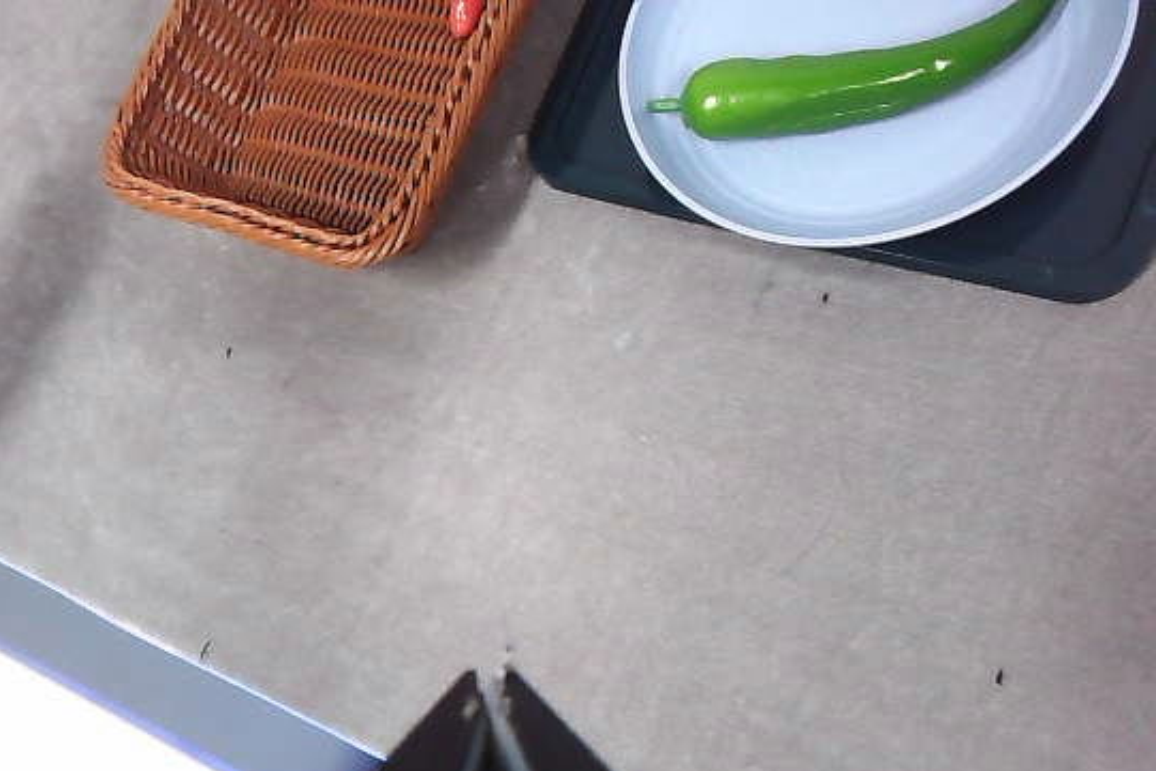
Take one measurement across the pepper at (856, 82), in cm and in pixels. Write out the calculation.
True span ≈ 2.9 cm
Edges: (850, 51), (864, 122)
Apparent span = √((864 − 850)² + (122 − 51)²) = 72 px
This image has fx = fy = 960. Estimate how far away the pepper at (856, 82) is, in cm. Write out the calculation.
Depth = focal length × true span ÷ apparent span = 960 × 2.9 ÷ 72 = 38.7 cm
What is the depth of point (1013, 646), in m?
0.352
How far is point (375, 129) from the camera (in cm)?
49.9
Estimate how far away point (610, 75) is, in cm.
46.5
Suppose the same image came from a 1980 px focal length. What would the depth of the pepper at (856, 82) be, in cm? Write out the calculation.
Depth = focal length × true span ÷ apparent span = 1980 × 2.9 ÷ 72 = 79.8 cm
